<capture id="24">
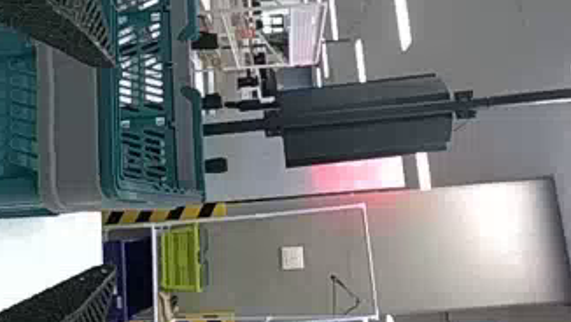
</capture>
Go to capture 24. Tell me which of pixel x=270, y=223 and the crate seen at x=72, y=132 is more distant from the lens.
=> pixel x=270, y=223
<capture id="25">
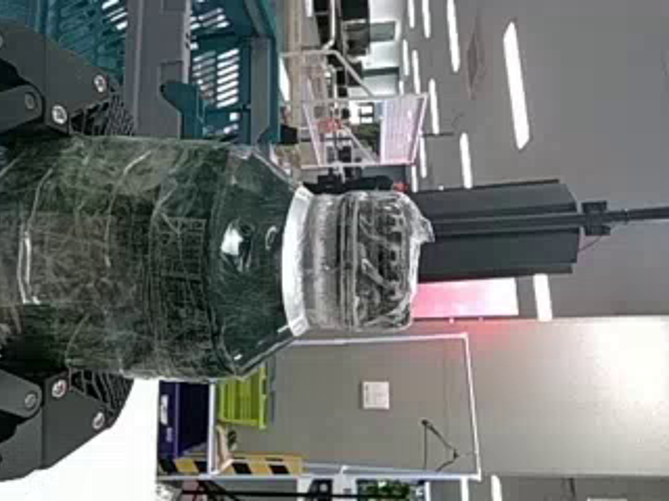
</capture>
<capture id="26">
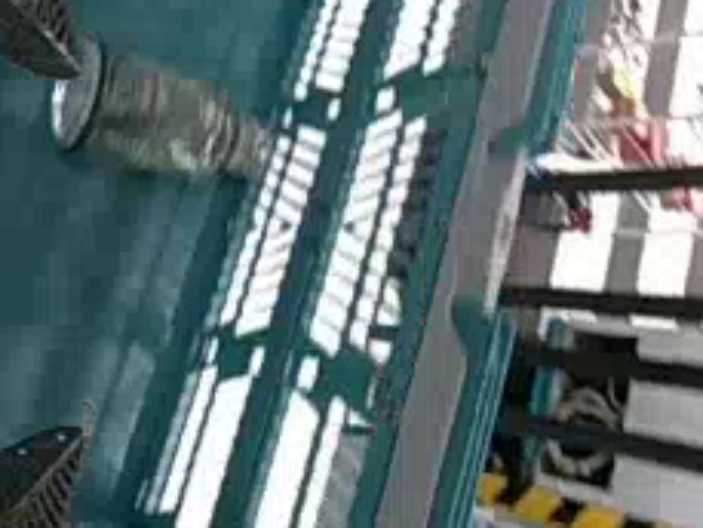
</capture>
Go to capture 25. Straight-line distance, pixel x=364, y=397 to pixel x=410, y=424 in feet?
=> 0.8 feet
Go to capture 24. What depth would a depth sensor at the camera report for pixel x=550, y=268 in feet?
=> 7.1 feet
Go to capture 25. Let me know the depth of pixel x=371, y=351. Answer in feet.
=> 7.4 feet
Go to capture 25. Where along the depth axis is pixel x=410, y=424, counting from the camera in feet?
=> 7.0 feet
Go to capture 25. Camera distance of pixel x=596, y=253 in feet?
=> 10.2 feet
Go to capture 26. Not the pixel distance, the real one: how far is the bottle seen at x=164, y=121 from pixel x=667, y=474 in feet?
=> 6.1 feet
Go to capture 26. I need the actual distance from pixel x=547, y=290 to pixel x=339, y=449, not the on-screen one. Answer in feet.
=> 4.7 feet
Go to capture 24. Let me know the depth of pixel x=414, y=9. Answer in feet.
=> 13.5 feet
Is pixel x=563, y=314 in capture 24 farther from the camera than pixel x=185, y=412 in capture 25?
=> yes
